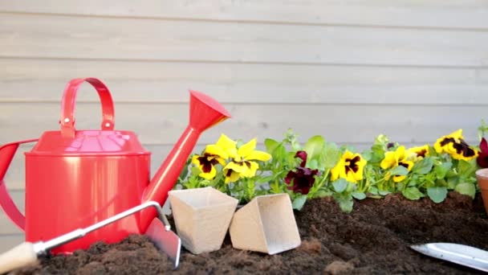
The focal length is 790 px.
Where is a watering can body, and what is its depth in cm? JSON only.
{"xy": [84, 185], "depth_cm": 118.4}
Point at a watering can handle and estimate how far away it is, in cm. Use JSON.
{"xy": [71, 105], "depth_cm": 118.8}
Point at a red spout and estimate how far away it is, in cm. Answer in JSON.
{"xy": [182, 150], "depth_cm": 126.1}
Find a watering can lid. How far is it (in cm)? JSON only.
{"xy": [88, 143], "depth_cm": 119.9}
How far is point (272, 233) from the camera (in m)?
1.258
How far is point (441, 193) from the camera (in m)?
1.476
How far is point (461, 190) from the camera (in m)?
1.489
